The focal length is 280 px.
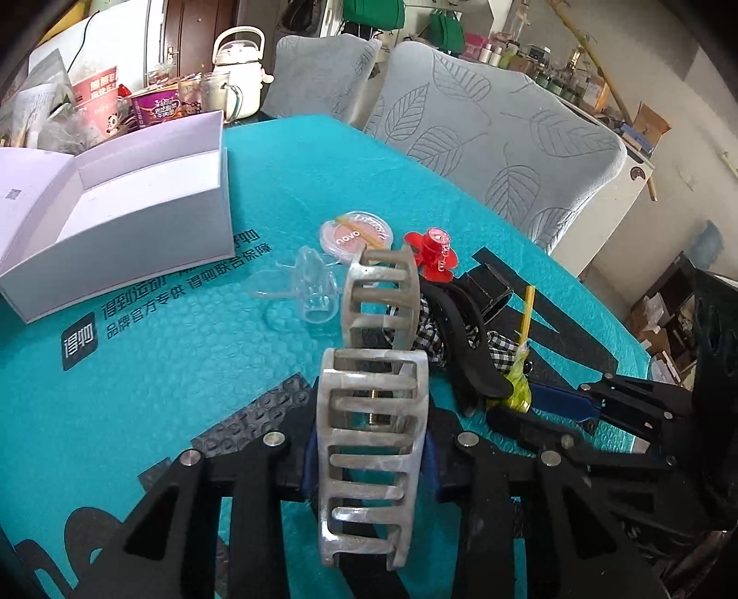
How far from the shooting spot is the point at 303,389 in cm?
14.0

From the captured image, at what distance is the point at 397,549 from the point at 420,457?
0.112 feet

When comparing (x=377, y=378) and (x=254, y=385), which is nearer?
(x=377, y=378)

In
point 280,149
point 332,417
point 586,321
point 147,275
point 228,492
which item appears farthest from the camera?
point 280,149

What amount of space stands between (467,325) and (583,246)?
1486 millimetres

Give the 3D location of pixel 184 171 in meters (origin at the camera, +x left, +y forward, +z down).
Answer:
(0.208, 0.243, -0.159)

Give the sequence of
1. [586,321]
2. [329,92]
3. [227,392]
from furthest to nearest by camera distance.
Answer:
[329,92], [586,321], [227,392]

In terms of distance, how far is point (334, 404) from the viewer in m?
0.090

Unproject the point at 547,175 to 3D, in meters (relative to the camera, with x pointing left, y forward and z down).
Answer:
(-0.270, 0.326, -0.205)

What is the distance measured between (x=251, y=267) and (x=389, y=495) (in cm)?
16.4

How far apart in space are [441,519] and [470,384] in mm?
72

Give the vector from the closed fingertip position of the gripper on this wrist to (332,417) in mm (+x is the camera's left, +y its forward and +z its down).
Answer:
(11, -42, 0)

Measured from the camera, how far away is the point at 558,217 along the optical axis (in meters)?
0.336

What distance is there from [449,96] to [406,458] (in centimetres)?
52.6

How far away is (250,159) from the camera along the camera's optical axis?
278 millimetres

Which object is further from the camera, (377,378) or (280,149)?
(280,149)

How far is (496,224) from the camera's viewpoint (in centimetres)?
26.7

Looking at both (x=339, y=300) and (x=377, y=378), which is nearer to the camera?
(x=377, y=378)

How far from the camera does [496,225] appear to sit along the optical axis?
0.875 feet

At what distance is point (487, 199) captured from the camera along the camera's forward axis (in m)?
0.391

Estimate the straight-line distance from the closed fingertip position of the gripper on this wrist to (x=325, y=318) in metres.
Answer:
0.053

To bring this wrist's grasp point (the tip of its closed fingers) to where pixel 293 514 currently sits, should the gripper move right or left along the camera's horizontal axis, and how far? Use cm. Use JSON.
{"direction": "left", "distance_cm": 3.4}

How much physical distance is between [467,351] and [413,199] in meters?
0.194

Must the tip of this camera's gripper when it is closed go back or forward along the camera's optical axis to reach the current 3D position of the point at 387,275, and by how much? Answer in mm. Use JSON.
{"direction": "back", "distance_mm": 23}

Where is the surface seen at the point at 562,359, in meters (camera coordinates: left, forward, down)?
(-0.154, 0.182, 0.038)

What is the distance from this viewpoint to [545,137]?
312mm

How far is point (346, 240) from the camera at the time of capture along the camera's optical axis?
200 millimetres
